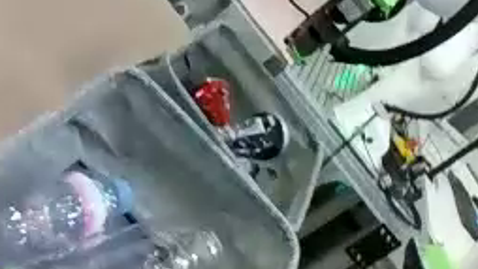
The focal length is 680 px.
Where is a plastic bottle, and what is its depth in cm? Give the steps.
Pixel: (64, 217)
Endpoints: (39, 191), (69, 251)
Apparent span = √((69 − 39)² + (251 − 191)²) = 67 px
True span ≈ 4.6 cm
Distance = focal length × true span / apparent span = 680 × 4.6 / 67 = 46.7 cm
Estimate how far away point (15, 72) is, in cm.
61.0
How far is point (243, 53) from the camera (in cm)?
89.7
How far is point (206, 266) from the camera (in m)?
0.581
